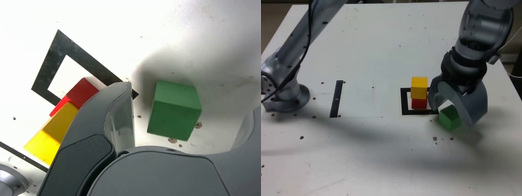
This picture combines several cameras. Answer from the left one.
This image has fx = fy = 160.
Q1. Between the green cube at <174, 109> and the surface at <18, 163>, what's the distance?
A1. about 14.2 inches

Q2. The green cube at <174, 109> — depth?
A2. about 5.3 inches

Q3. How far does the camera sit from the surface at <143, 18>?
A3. about 5.4 inches

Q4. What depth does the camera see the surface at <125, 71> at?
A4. about 6.7 inches

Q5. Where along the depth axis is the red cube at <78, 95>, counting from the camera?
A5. about 6.4 inches

